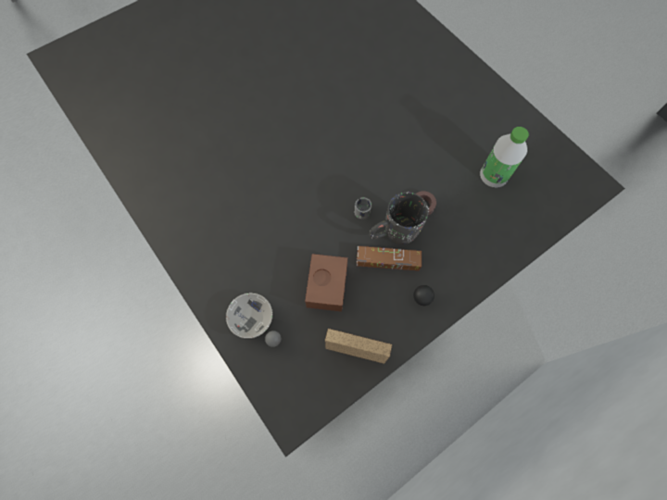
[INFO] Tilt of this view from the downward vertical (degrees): 22
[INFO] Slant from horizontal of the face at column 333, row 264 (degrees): 0
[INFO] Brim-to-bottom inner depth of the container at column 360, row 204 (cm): 3
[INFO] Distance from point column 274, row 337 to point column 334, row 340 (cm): 12
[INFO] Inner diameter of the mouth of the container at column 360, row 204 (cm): 3
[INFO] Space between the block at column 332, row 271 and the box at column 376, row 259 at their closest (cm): 2
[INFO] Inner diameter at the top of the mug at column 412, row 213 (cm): 7
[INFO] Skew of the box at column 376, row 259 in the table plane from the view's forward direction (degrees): 86
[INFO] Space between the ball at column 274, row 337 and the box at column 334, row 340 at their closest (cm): 8
